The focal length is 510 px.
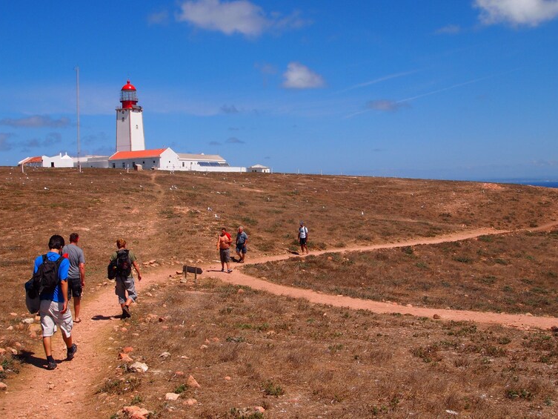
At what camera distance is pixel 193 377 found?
8.94m

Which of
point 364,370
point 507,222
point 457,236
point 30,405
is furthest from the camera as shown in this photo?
point 507,222

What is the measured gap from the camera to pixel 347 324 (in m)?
15.0

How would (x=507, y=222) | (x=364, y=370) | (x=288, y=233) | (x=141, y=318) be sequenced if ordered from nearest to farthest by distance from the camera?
(x=364, y=370) < (x=141, y=318) < (x=288, y=233) < (x=507, y=222)

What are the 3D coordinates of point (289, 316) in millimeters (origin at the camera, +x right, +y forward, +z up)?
(311, 15589, -3245)

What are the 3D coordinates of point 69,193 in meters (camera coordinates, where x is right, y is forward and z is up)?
(-16.04, 38.83, 1.24)

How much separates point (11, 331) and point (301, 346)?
6513mm

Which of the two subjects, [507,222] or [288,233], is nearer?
[288,233]

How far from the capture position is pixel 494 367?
10958 mm

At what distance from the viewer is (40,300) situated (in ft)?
30.5

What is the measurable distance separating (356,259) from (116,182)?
1194 inches

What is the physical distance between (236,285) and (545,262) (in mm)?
25252

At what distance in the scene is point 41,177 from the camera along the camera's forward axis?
175ft

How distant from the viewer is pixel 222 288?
1944 centimetres

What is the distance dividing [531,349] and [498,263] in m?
23.1

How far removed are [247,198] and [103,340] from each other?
3788 cm

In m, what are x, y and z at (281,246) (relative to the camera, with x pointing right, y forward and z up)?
(0.17, 31.14, -2.25)

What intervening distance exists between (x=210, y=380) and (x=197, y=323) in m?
4.35

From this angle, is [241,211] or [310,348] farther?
[241,211]

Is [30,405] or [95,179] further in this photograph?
[95,179]

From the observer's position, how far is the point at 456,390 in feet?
30.5

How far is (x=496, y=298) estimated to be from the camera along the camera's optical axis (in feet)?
80.7

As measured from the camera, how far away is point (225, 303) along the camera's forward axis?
54.2 feet
